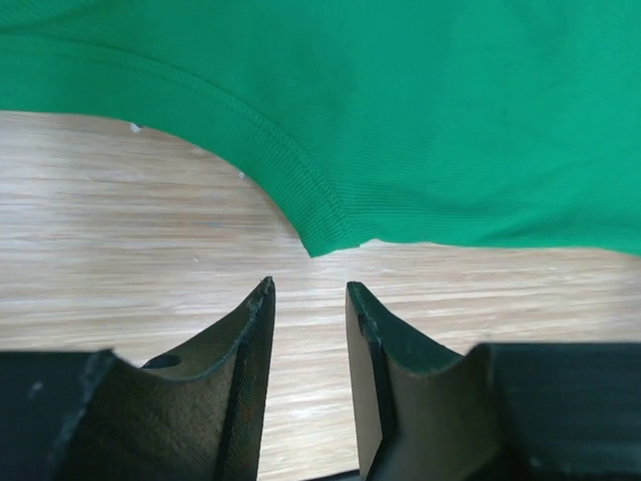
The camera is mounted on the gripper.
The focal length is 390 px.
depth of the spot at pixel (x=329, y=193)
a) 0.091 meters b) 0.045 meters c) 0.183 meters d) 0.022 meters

c

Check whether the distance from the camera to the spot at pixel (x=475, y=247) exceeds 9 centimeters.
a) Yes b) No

a

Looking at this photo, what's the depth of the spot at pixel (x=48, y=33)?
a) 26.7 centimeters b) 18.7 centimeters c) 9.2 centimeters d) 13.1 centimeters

d

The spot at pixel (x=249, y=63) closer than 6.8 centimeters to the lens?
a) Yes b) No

b

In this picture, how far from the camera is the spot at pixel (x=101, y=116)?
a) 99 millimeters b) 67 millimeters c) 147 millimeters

c

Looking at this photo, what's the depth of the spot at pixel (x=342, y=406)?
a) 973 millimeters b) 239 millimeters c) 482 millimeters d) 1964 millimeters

b

